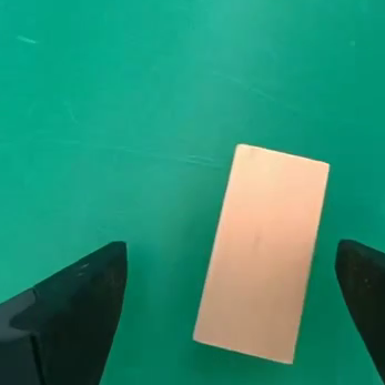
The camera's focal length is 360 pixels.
Is the tan wooden bar at (263, 253) small enough across to fit a 65 millimeters opening? Answer in JSON.
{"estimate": true}
Looking at this picture, how long is the tan wooden bar at (263, 253)? I need it in mm. Answer in JSON.
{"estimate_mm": 58}
Please report the distance between the lens and the tan wooden bar at (263, 253). I need it in mm. Answer in JSON.
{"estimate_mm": 102}
